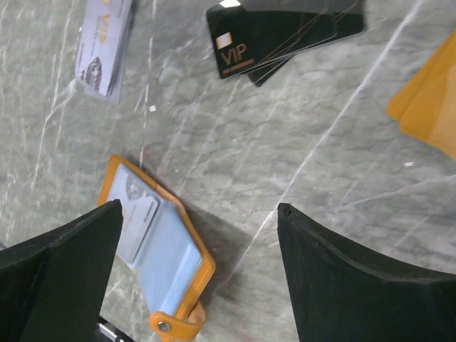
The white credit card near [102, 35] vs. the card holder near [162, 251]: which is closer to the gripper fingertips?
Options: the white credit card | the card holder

the card holder

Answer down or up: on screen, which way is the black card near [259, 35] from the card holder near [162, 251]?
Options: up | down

up

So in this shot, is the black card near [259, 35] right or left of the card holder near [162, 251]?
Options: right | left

right

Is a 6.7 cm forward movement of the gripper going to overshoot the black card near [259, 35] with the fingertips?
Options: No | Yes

No

